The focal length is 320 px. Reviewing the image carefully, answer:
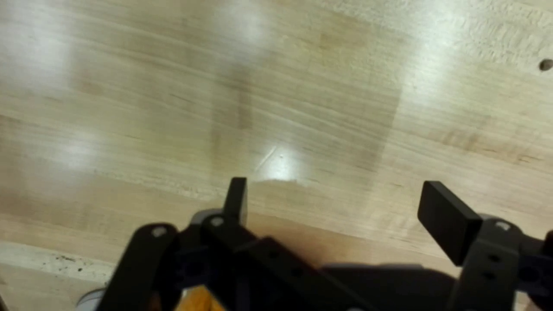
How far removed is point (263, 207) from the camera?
0.697 feet

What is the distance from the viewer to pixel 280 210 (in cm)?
21.4

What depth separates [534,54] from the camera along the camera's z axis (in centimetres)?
16.0

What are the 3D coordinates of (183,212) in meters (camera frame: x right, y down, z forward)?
(-0.063, 0.039, 0.215)

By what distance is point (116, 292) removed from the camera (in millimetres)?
81

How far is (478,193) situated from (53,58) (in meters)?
0.26

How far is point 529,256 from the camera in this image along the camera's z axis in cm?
10.9

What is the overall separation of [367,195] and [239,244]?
129 mm

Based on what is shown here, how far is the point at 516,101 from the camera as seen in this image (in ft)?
0.56

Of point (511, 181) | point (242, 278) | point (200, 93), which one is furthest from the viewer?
point (511, 181)

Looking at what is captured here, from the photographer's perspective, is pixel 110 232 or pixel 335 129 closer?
pixel 335 129

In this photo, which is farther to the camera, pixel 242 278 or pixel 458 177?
pixel 458 177

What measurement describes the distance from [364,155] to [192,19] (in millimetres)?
121

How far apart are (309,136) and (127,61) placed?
0.11m

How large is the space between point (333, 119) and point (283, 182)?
0.169 ft

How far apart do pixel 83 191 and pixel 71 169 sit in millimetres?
16

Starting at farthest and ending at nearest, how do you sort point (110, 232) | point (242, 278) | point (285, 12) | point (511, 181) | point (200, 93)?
point (110, 232), point (511, 181), point (200, 93), point (285, 12), point (242, 278)

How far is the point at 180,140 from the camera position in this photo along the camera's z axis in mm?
187

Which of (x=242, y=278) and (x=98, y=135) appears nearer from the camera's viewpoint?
(x=242, y=278)

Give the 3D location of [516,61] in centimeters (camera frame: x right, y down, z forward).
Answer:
(12.3, -4.8, 16.2)

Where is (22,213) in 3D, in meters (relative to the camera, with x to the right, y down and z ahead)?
(-0.174, 0.040, 0.217)

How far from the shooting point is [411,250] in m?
0.23

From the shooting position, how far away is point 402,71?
0.17 metres
